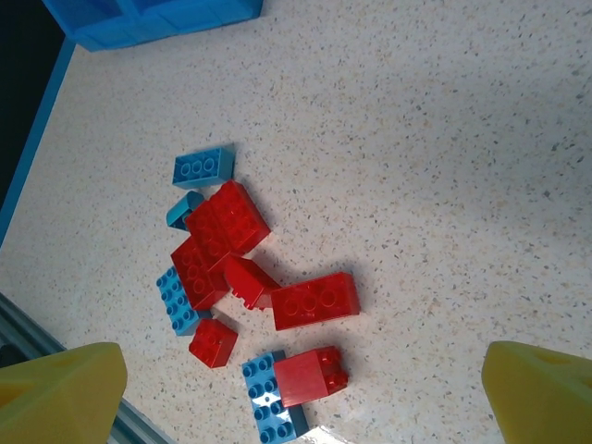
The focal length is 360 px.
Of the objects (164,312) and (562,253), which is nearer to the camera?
(562,253)

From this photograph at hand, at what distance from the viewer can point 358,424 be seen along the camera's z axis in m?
0.258

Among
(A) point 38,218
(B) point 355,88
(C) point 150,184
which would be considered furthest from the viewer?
(A) point 38,218

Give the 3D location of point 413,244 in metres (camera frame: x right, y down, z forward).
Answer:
(0.085, 0.014, 0.266)

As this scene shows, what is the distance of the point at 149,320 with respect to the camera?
384 millimetres

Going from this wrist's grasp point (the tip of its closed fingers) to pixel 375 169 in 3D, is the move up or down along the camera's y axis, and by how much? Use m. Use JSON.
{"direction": "up", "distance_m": 0.080}

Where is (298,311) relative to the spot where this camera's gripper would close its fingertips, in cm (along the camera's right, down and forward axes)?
(-0.1, 3.1, 18.4)

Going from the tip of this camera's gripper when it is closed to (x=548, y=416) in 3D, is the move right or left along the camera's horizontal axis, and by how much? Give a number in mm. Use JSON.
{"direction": "right", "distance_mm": 48}

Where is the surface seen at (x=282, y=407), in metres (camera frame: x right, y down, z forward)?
(-0.011, 0.134, 0.266)

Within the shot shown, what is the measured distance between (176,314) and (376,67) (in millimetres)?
288

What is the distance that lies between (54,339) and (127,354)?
0.509 feet

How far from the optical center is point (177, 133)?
427 mm

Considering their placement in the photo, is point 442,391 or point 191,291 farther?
point 191,291

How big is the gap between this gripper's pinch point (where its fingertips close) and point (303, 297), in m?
0.185

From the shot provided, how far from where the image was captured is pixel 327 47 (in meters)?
0.344

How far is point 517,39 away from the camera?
260 millimetres

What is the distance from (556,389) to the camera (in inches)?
2.67

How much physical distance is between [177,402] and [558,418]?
346 millimetres

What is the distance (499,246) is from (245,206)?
20.3 cm

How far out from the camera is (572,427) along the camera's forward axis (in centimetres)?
6.5

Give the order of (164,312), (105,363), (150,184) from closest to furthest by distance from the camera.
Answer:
(105,363) < (164,312) < (150,184)

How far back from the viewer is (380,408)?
25.3cm

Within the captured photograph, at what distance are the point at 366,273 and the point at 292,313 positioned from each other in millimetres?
65

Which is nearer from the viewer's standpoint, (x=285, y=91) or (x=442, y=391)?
(x=442, y=391)

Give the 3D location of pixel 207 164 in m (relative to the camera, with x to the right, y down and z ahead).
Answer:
(-0.090, -0.061, 0.362)

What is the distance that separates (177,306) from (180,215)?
0.284 feet

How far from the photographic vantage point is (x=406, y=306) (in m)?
0.259
